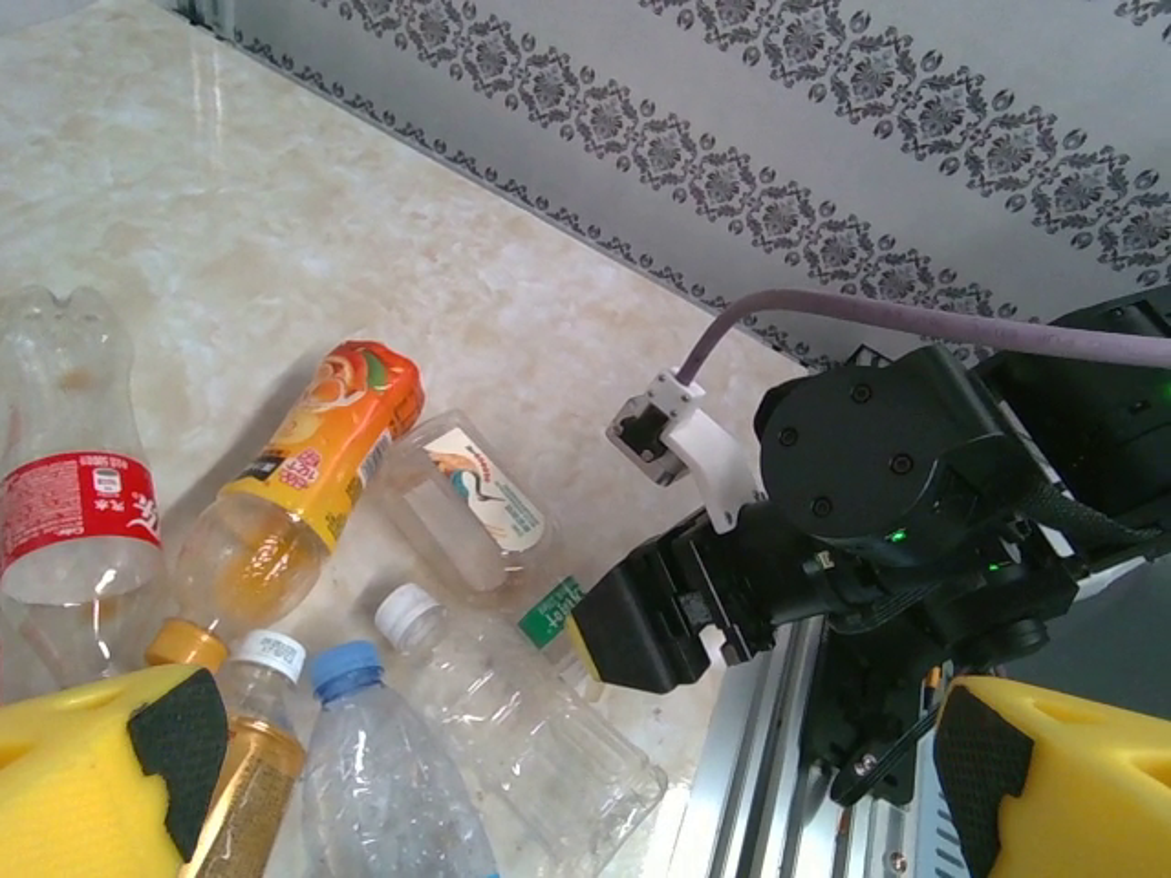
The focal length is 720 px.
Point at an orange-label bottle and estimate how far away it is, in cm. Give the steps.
Pixel: (359, 403)
Edges: (290, 410), (375, 464)
Span in the image = sqrt((375 - 290)^2 + (464 - 410)^2) = 101 px
Real span: about 5.3 cm
Depth = focal length * real span / span in the image = 720 * 5.3 / 101 = 37.8 cm
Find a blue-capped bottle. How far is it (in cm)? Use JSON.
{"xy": [388, 809], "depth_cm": 31.0}
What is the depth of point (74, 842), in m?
0.068
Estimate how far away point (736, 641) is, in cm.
30.2
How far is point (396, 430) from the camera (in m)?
0.410
